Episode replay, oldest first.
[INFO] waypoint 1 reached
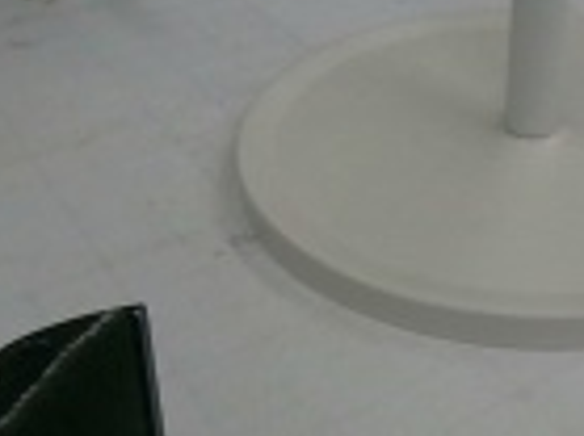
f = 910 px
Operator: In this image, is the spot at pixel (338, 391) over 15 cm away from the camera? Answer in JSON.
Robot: {"value": true}
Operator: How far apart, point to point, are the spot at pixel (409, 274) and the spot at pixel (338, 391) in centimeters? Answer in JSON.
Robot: {"value_cm": 4.2}
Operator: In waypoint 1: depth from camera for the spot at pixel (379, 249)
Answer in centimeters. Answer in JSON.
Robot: {"value_cm": 27.1}
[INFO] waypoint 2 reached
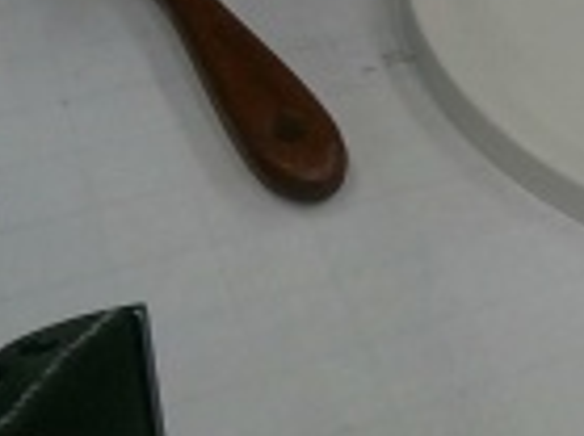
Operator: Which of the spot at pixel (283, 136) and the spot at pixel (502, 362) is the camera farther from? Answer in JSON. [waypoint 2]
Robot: {"value": "spot at pixel (283, 136)"}
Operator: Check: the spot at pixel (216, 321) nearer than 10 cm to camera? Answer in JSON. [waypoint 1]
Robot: {"value": false}
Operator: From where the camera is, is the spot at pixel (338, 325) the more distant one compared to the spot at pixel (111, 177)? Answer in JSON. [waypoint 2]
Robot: {"value": false}
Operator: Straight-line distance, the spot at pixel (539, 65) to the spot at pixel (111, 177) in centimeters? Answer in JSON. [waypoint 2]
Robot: {"value_cm": 11.3}
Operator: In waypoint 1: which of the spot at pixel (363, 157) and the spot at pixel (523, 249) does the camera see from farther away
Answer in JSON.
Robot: {"value": "spot at pixel (363, 157)"}
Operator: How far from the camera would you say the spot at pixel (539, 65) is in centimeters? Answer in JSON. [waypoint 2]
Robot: {"value_cm": 23.9}
